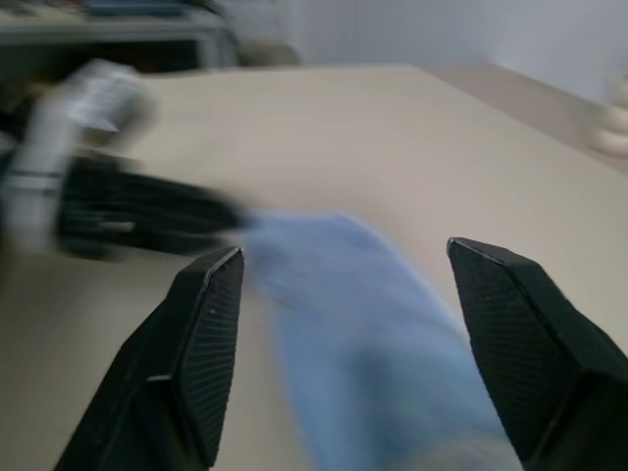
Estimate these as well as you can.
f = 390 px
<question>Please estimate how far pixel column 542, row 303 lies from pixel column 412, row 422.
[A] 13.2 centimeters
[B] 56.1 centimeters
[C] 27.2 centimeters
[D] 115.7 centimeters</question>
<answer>A</answer>
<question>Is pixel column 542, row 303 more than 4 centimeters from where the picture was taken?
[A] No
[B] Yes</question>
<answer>B</answer>
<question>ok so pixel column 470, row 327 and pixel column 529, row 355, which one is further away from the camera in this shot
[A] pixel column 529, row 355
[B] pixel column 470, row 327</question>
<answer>B</answer>
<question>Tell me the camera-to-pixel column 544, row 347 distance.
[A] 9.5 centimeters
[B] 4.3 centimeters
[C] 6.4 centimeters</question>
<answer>C</answer>
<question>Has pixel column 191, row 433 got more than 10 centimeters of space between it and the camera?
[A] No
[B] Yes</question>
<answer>A</answer>
